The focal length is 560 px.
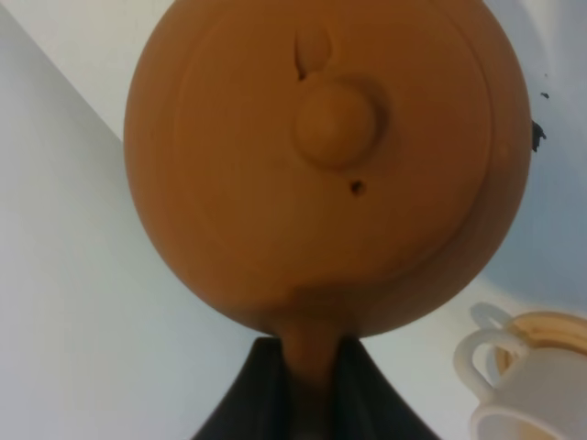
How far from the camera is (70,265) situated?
0.432 metres

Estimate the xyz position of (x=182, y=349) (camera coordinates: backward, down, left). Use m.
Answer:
(-0.456, 0.109, 0.088)

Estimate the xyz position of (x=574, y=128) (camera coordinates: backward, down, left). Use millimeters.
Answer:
(-172, -27, -87)

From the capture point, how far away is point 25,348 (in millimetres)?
416

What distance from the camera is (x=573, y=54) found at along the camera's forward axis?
16.0 centimetres

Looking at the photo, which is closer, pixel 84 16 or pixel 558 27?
pixel 558 27

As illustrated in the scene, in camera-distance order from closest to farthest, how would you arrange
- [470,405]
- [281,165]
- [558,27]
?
[281,165] → [558,27] → [470,405]

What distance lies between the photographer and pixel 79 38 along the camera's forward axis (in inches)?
14.25

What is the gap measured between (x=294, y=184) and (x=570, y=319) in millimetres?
165

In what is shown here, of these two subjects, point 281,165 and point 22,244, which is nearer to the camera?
point 281,165

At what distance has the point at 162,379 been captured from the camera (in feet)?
1.465

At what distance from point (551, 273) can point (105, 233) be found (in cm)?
33.9

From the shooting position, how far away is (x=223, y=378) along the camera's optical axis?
0.465 meters

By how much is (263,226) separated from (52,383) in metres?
0.384

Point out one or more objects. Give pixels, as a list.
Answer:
- teapot (312, 165)

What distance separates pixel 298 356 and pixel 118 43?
0.277 m

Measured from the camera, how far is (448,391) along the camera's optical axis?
0.323m

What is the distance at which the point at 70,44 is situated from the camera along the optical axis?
0.379 m
